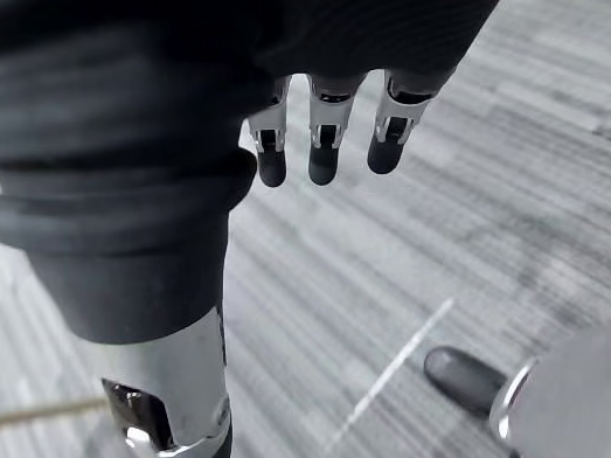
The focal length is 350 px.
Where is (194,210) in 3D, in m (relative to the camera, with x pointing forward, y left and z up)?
(0.053, 0.017, 0.003)

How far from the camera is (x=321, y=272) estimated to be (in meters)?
0.650

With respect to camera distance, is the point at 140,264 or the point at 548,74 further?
the point at 548,74

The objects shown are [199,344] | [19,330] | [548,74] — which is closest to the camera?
[199,344]

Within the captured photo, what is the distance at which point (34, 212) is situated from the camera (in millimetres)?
49

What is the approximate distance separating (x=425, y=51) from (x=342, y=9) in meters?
0.027

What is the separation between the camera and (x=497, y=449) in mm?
469

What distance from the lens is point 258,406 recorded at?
611mm

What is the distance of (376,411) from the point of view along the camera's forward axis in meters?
0.538

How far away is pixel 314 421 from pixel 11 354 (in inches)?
33.72

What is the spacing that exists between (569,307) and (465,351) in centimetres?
14.5

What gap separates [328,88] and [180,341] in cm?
9.3

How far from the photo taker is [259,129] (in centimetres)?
14.9

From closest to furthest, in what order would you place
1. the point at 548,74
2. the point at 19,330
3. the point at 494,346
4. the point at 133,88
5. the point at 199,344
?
the point at 133,88, the point at 199,344, the point at 494,346, the point at 548,74, the point at 19,330

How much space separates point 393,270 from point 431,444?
0.263m

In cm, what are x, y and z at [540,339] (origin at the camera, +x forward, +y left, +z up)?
(49.5, -32.1, -15.2)

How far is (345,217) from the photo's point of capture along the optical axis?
26.31 inches

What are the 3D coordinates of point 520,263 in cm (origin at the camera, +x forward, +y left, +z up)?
(53.6, -31.4, -5.2)

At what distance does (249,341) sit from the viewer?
663 millimetres

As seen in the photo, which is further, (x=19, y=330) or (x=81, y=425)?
(x=19, y=330)

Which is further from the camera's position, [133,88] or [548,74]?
[548,74]

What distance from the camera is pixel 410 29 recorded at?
0.068 meters

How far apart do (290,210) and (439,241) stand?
0.945 ft
